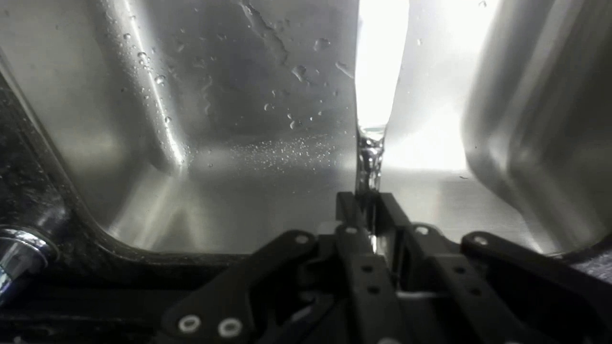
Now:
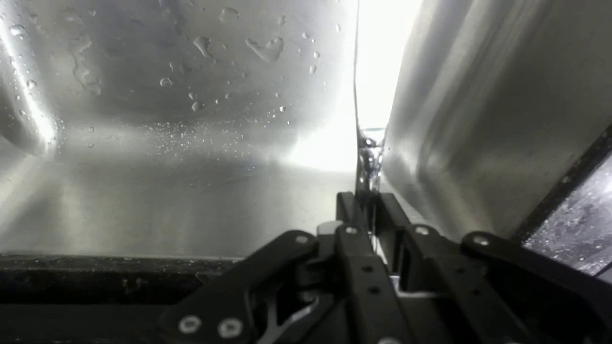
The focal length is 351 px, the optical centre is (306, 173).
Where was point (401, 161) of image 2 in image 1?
[490, 158]
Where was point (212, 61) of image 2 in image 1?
[307, 84]
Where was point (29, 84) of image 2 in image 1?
[167, 120]
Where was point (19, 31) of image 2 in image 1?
[161, 80]
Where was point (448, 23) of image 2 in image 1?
[529, 21]
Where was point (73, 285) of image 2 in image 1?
[213, 278]
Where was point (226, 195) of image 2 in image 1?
[324, 200]
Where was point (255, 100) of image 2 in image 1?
[345, 114]
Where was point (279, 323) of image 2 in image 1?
on the gripper
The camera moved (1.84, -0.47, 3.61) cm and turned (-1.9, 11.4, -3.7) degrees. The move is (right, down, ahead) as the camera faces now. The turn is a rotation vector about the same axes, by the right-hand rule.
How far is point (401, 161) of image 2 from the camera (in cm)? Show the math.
Match in image 1: (490, 158)
Lens distortion: small
Without the rotation = (490, 158) rotated by (1.9, -11.4, 3.7) degrees = (410, 157)
Parallax in x = 410 - 401 = 9 px, too small to triangulate
Estimated depth ~ 34.2 cm
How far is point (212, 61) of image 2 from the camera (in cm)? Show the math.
Match in image 1: (307, 84)
Lens distortion: small
Without the rotation = (307, 84) rotated by (1.9, -11.4, 3.7) degrees = (242, 68)
Parallax in x = 242 - 212 = 30 px
Pixels from centre = 242 - 306 = -64 px
Depth = (focal length * move right - pixels from centre * move ahead) / parallax = (351 * 1.84 - (-64) * 3.61) / 30 = (645.84 - (-231.04)) / 30 = 876.88 / 30 = 29.2 cm
